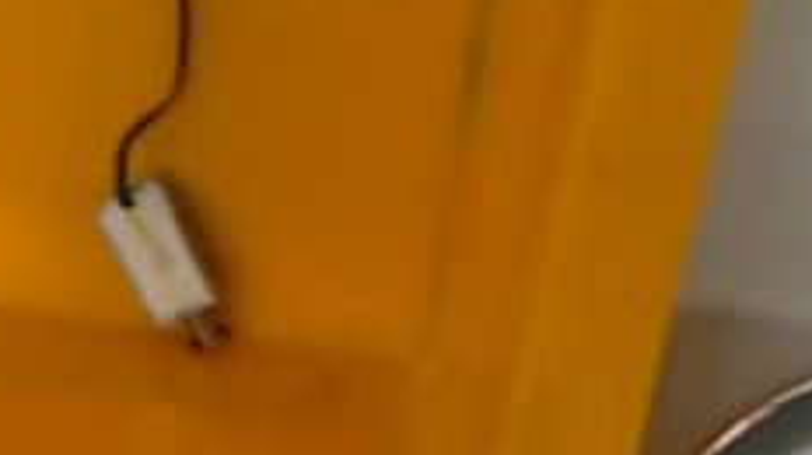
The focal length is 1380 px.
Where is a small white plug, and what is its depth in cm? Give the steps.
Pixel: (155, 250)
Edges: (134, 286), (196, 255)
Span in pixels = sqrt((196 - 134)^2 + (286 - 255)^2) = 69 px
Physical span: about 1.1 cm
Distance from the camera = focal length * physical span / span in pixels = 1380 * 1.1 / 69 = 22.0 cm
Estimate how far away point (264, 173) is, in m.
0.22
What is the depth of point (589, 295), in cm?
16.1
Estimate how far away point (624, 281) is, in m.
0.16
